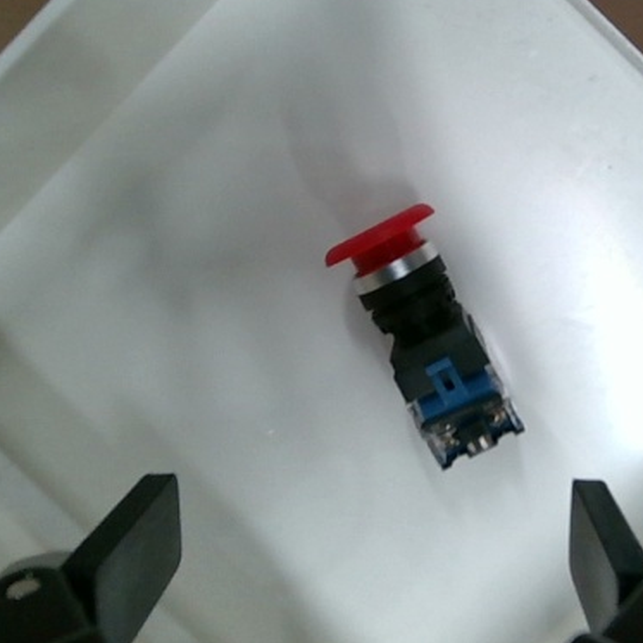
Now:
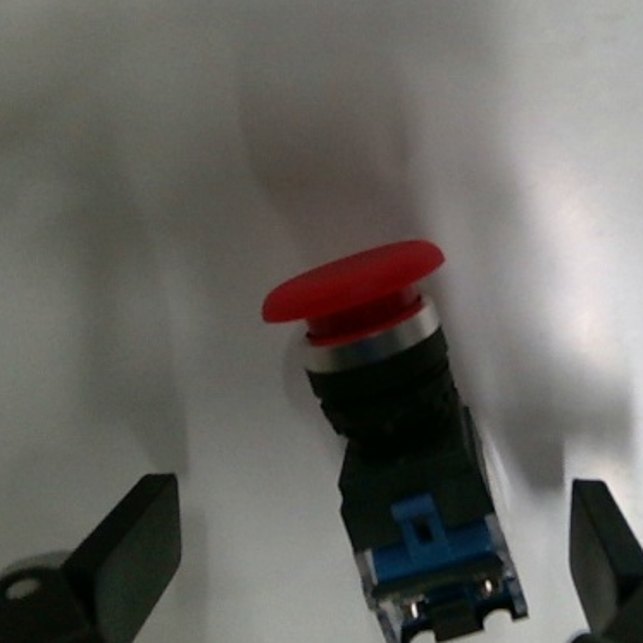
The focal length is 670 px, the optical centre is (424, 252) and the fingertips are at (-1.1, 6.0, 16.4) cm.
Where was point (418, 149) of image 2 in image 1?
[409, 150]
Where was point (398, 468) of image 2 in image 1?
[425, 344]
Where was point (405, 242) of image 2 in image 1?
[409, 206]
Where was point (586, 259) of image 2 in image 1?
[534, 202]
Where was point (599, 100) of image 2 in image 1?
[524, 96]
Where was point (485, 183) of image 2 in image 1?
[457, 163]
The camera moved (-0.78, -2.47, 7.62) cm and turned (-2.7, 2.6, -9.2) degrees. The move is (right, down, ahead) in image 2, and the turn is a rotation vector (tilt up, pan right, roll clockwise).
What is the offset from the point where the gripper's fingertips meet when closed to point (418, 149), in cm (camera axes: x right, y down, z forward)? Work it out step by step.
Same point in image 1: (409, 150)
Lens distortion: small
Without the rotation = (409, 150) rotated by (2.7, -2.6, 9.2) degrees = (398, 114)
Disparity in y = 114 - 149 = -35 px
Pixels from centre = 114 - 252 = -138 px
Depth = (focal length × move down - pixels from centre × move ahead) / disparity = (670 × (-2.47) - (-138) × 7.62) / (-35) = (-1654.9 - (-1051.56)) / (-35) = -603.34 / (-35) = 17.2 cm
Right of the camera = (x - centre x) × depth / focal length = (418 - 424) × 17.2 / 670 = -0.2 cm
Down from the camera = (y - centre y) × depth / focal length = (149 - 252) × 17.2 / 670 = -2.6 cm
Offset = (right, down, depth) - fingertips = (-0.2, -2.6, 17.2) - (-1.1, 6.0, 16.4) = (0.9, -8.6, 0.8) cm
If I closed now, would that point be between the fingertips? no
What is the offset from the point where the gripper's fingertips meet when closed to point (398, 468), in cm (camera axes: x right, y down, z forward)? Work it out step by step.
Same point in image 1: (425, 344)
Lens distortion: small
Without the rotation = (425, 344) rotated by (2.7, -2.6, 9.2) degrees = (383, 309)
Disparity in y = 309 - 468 = -159 px
Pixels from centre = 309 - 252 = 57 px
Depth = (focal length × move down - pixels from centre × move ahead) / disparity = (670 × (-2.47) - 57 × 7.62) / (-159) = (-1654.9 - 434.34) / (-159) = -2089.24 / (-159) = 13.1 cm
Right of the camera = (x - centre x) × depth / focal length = (398 - 424) × 13.1 / 670 = -0.5 cm
Down from the camera = (y - centre y) × depth / focal length = (468 - 252) × 13.1 / 670 = 4.2 cm
Offset = (right, down, depth) - fingertips = (-0.5, 4.2, 13.1) - (-1.1, 6.0, 16.4) = (0.6, -1.8, -3.3) cm
If I closed now, would that point be between the fingertips? no
